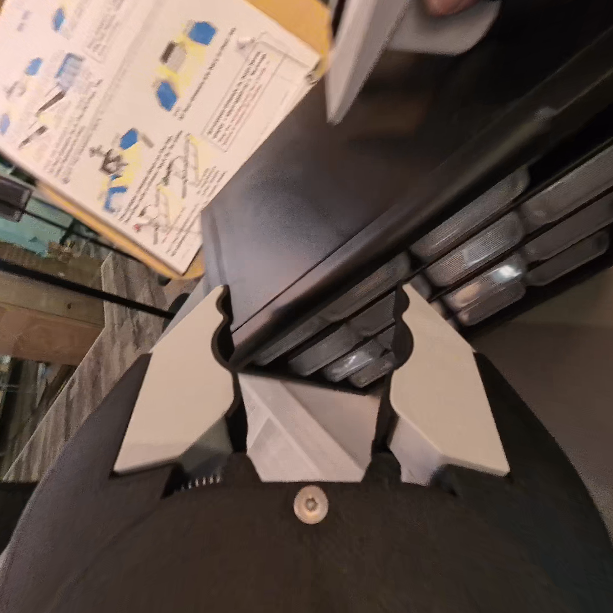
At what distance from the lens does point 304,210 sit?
0.166m

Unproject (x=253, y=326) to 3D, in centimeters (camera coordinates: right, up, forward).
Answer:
(-3.0, -1.2, 16.0)

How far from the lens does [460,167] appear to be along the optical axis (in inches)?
4.45

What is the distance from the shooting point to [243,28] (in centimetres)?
30.3

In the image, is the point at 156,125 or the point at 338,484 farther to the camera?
the point at 156,125

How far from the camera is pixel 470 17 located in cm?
11.7

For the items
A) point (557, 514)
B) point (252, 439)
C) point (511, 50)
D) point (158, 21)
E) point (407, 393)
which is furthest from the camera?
point (252, 439)

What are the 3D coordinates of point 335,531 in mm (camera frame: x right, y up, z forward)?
(5, -37, 45)

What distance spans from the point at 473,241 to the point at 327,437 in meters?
0.278

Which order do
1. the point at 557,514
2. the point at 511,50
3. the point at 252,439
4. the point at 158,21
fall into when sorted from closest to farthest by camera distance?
the point at 557,514 → the point at 511,50 → the point at 158,21 → the point at 252,439

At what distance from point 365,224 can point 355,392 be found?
0.206m

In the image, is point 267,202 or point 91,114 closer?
point 267,202

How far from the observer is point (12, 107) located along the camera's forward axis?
13.11 inches

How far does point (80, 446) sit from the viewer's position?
0.206ft

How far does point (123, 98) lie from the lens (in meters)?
0.314

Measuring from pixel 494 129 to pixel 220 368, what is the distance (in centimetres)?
13.5

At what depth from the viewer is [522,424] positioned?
0.212 ft

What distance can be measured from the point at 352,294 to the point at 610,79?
0.395 feet

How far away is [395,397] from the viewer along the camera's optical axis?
0.236ft

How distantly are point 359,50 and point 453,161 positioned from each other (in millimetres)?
62

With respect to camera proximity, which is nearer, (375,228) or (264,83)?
(375,228)

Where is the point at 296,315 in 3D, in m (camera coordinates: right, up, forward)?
(-0.005, -0.005, 0.148)
